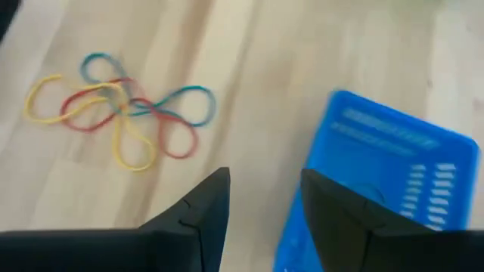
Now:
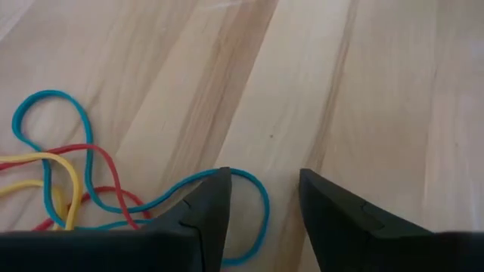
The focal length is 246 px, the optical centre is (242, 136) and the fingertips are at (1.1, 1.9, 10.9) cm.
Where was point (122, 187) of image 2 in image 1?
[146, 97]
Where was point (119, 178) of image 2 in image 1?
[143, 93]
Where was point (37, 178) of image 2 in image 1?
[101, 96]
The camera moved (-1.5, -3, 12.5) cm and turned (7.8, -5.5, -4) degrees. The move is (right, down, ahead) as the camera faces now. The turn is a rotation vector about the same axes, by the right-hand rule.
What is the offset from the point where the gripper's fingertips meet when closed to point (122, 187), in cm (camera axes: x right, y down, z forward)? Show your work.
In image 1: (146, 97)
Lens distortion: small
With the camera's turn undone = (146, 97) rotated by (-7.8, 5.5, 4) degrees = (175, 126)
Parallax in y = 126 − 187 = -61 px
Pixels from centre = 126 − 136 = -10 px
Depth = (focal length × move down − pixels from centre × move ahead) ÷ parallax = (246 × (-3) − (-10) × 12.5) ÷ (-61) = (-738 − (-125)) ÷ (-61) = -613 ÷ (-61) = 10.0 cm
Right of the camera = (x − centre x) × depth ÷ focal length = (122 − 242) × 10.0 ÷ 246 = -4.9 cm
Down from the camera = (y − centre y) × depth ÷ focal length = (187 − 136) × 10.0 ÷ 246 = 2.1 cm
From the fingertips = (right, down, depth) − fingertips = (-4.9, 2.1, 10.0) − (1.1, 1.9, 10.9) = (-6.0, 0.2, -0.9) cm
Between the fingers? no
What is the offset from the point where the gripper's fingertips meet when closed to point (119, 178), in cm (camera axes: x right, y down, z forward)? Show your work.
In image 1: (143, 93)
Lens distortion: small
With the camera's turn undone = (143, 93) rotated by (-7.8, 5.5, 4) degrees = (173, 122)
Parallax in y = 122 − 178 = -56 px
Pixels from centre = 122 − 136 = -14 px
Depth = (focal length × move down − pixels from centre × move ahead) ÷ parallax = (246 × (-3) − (-14) × 12.5) ÷ (-56) = (-738 − (-175)) ÷ (-56) = -563 ÷ (-56) = 10.1 cm
Right of the camera = (x − centre x) × depth ÷ focal length = (119 − 242) × 10.1 ÷ 246 = -5.0 cm
Down from the camera = (y − centre y) × depth ÷ focal length = (178 − 136) × 10.1 ÷ 246 = 1.7 cm
From the fingertips = (right, down, depth) − fingertips = (-5.0, 1.7, 10.1) − (1.1, 1.9, 10.9) = (-6.1, -0.2, -0.8) cm
Between the fingers? no
